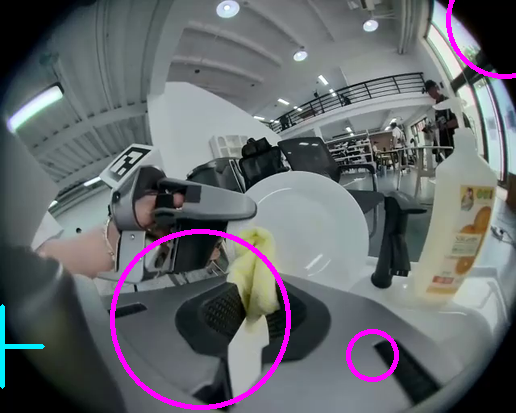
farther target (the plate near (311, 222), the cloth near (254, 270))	plate
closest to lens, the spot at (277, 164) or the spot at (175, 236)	spot at (175, 236)
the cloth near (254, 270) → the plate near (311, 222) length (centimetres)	9.0
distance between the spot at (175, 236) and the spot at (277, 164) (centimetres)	129.1
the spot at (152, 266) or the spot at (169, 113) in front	spot at (152, 266)
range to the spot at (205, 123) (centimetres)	215.1
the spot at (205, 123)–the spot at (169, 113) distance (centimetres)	98.7
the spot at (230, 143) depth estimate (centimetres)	254.4
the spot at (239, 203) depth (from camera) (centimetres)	12.9
